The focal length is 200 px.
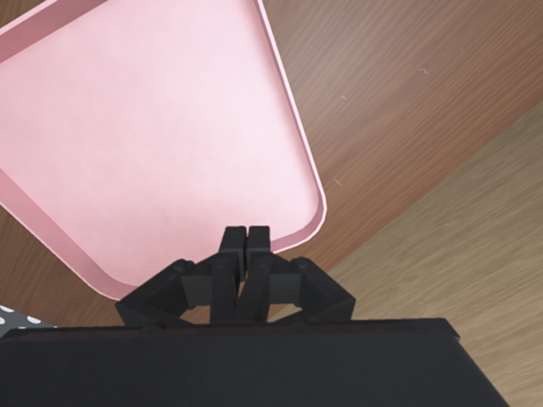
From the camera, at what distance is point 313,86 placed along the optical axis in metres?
0.151

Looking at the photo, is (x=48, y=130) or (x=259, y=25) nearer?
(x=259, y=25)

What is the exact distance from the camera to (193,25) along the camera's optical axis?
0.131 metres

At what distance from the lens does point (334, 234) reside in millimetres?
206

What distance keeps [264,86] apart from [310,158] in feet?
0.204

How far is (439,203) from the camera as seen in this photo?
543 millimetres

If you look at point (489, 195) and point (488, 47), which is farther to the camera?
point (489, 195)

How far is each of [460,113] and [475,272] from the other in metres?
0.392

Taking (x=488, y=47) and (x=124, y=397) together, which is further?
(x=488, y=47)

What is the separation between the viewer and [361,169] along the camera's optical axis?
17.9 cm

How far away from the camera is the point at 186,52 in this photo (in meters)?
0.137

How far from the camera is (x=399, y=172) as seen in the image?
0.182 meters

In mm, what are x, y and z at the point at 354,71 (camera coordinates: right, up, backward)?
(60, 96, -148)

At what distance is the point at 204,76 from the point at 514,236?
0.585 meters

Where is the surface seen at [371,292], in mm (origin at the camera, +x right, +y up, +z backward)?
(250, -225, -512)

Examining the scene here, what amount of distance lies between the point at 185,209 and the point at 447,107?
0.233m

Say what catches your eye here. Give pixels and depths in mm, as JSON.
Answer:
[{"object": "tray", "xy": [150, 134], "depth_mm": 157}]

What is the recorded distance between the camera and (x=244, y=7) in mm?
129
